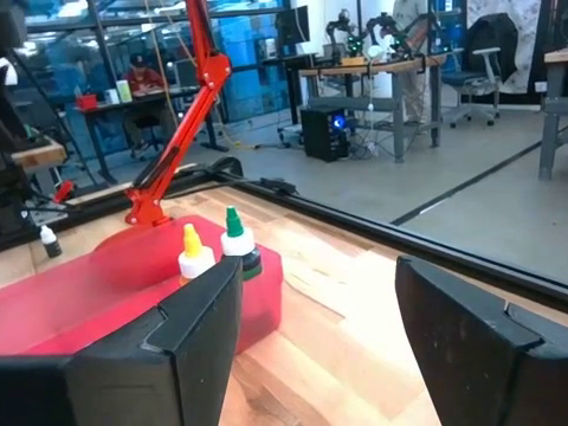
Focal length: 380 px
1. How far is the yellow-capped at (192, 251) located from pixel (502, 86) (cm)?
479.1 centimeters
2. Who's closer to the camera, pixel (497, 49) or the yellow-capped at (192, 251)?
the yellow-capped at (192, 251)
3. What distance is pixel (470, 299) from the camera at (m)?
0.074 meters
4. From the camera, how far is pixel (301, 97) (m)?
4.226 meters
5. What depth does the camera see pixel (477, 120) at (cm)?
425.7 centimeters
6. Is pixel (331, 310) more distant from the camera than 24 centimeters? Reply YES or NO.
YES
